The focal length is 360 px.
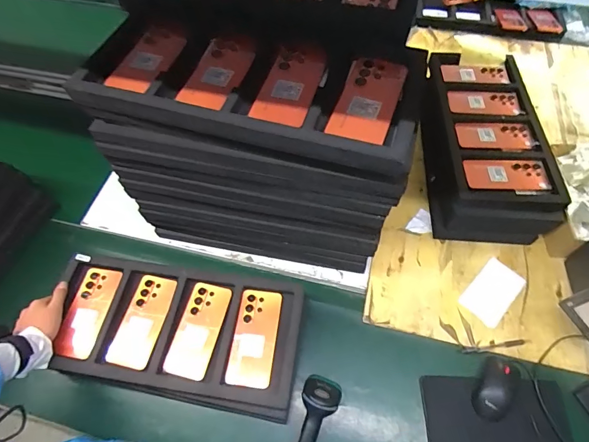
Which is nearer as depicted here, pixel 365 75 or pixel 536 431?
pixel 365 75

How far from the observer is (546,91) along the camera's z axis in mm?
1060

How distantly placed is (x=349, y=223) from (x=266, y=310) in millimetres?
236

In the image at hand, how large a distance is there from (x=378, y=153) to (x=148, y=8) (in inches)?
21.96

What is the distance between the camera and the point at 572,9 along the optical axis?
4.080 ft

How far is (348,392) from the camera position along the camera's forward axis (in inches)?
26.87

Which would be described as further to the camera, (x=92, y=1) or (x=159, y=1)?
(x=92, y=1)

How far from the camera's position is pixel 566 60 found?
1132 mm

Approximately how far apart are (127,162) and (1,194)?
0.398m

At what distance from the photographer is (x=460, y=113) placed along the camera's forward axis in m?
0.868

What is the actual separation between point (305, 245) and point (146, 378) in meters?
0.373

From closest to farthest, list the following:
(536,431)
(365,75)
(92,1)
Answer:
(365,75) < (536,431) < (92,1)

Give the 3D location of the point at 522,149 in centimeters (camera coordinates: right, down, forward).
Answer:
(51.2, -16.1, 81.0)

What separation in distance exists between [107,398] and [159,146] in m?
0.509

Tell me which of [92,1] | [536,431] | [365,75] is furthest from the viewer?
[92,1]

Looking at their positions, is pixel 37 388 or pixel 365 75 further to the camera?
pixel 37 388

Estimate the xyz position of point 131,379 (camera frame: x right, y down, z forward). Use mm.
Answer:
(-287, 277, 631)

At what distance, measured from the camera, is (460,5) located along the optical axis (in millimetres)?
1223

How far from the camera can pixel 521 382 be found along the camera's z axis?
2.256ft

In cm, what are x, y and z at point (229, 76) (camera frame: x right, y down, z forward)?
(-9.8, -21.6, 53.9)

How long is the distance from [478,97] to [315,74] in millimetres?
560

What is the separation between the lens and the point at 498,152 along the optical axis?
2.649ft

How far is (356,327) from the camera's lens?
0.740 metres
